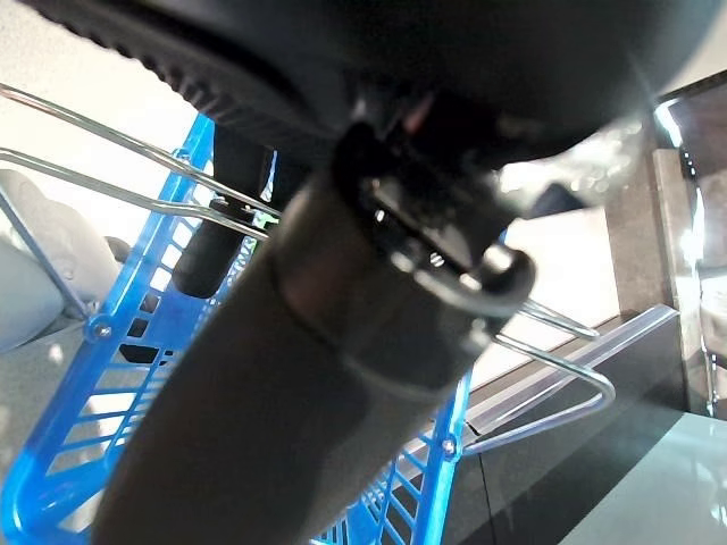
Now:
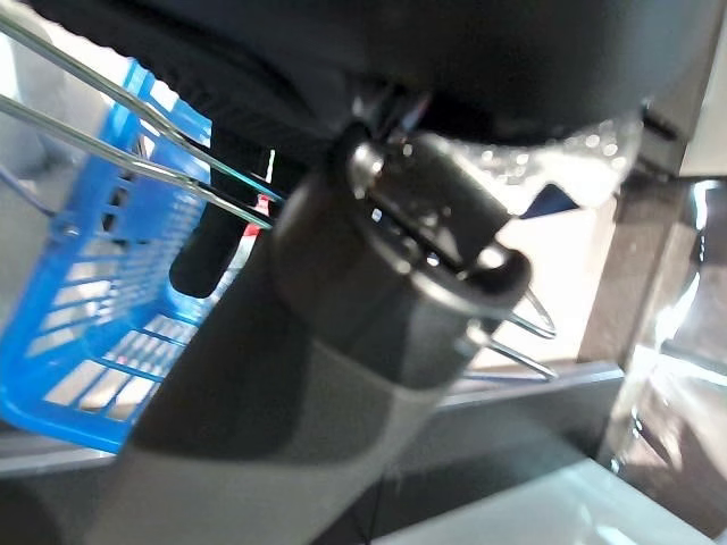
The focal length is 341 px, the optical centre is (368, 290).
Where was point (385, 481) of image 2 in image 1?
[495, 520]
